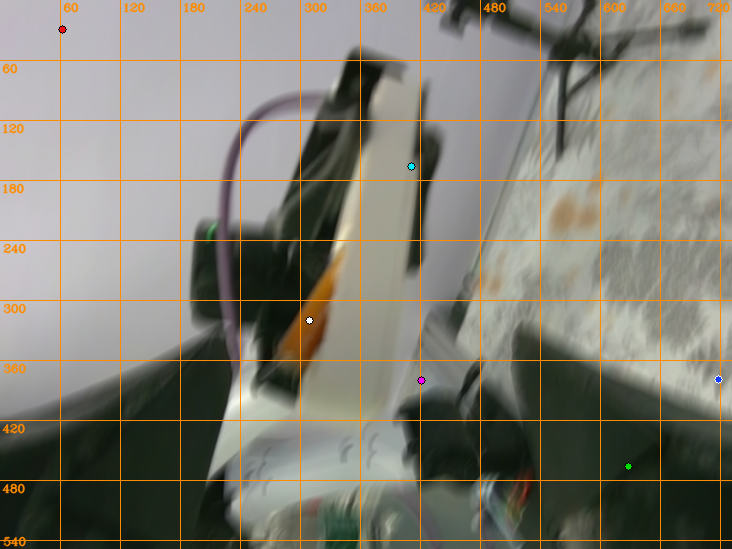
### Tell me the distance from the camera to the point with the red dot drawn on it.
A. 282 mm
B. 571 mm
B. 571 mm

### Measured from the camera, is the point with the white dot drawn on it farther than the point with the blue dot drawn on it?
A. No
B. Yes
A. No

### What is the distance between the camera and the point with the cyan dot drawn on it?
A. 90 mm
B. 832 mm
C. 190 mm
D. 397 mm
C. 190 mm

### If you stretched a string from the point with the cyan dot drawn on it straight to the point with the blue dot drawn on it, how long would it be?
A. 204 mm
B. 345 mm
B. 345 mm

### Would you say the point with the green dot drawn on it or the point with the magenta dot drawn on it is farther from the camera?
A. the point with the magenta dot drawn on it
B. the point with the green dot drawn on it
A. the point with the magenta dot drawn on it

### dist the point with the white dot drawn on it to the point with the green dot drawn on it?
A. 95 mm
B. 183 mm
A. 95 mm

